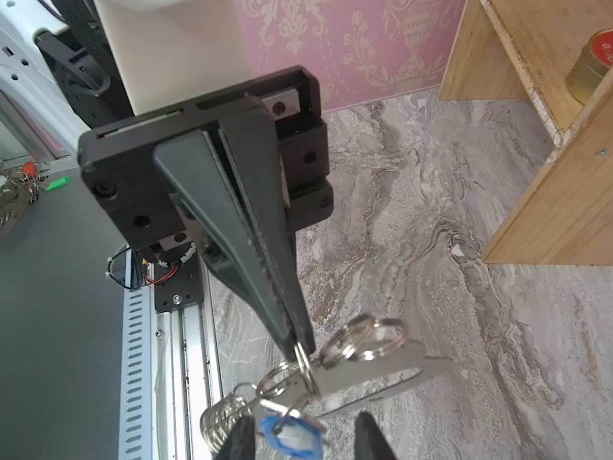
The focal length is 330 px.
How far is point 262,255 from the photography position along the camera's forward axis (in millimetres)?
104

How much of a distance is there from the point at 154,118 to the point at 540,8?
0.596m

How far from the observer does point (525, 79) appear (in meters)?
0.410

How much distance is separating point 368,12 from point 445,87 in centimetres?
21.5

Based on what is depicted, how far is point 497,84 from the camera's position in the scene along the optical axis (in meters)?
0.703

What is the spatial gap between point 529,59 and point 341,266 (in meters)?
0.348

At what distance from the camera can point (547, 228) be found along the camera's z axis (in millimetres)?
437

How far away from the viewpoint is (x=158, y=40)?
0.382 feet

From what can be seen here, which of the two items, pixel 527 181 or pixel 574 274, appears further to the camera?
pixel 527 181

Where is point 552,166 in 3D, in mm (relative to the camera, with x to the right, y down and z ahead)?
(261, -62, 357)

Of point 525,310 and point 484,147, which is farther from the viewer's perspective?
point 484,147

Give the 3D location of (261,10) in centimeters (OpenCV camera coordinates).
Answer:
(-8.3, -37.4, 61.6)

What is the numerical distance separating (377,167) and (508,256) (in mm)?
260

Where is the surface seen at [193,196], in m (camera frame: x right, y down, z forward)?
(-0.038, -0.010, 0.110)

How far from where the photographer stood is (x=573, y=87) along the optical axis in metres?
0.376

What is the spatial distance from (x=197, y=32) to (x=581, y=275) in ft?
1.944

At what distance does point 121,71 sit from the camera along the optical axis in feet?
0.394

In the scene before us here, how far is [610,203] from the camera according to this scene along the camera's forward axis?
394 millimetres

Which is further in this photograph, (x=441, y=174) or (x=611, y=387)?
(x=441, y=174)

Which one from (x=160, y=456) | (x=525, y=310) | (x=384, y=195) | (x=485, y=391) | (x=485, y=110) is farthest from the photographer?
(x=485, y=110)

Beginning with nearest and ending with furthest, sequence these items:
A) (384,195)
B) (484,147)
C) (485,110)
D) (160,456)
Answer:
(160,456) → (384,195) → (484,147) → (485,110)

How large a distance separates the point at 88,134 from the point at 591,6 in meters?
0.667

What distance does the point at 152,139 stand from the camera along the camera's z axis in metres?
0.119
